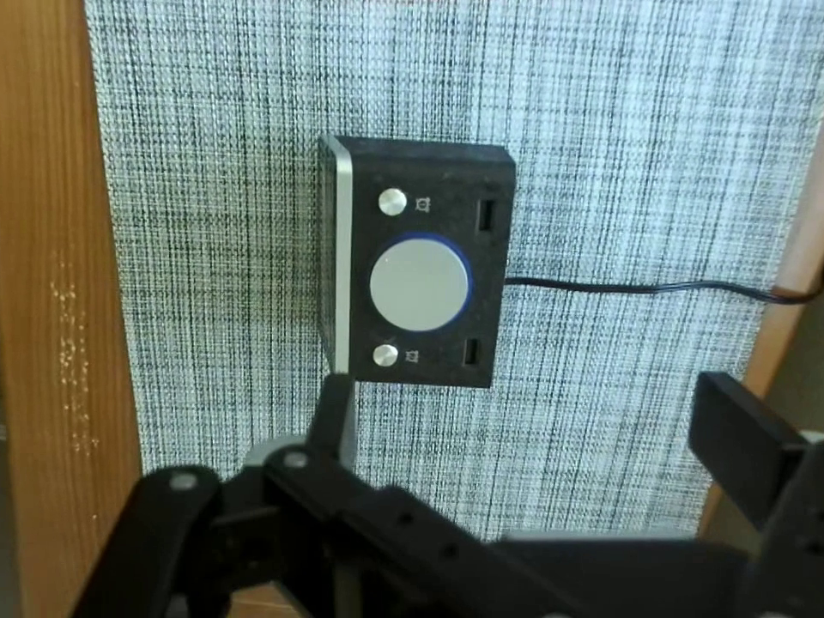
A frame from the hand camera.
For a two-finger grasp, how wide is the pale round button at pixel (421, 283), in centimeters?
Width-wise, the pale round button at pixel (421, 283) comes in at 4.2 cm.
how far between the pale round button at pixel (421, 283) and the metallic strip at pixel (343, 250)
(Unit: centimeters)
Going straight from the pale round button at pixel (421, 283) to the metallic strip at pixel (343, 250) covers 3.5 cm.
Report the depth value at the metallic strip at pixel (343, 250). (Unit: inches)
The metallic strip at pixel (343, 250) has a depth from the camera of 10.0 in.
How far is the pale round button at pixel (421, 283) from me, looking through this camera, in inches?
The z-distance from the camera to the pale round button at pixel (421, 283) is 10.4 in.
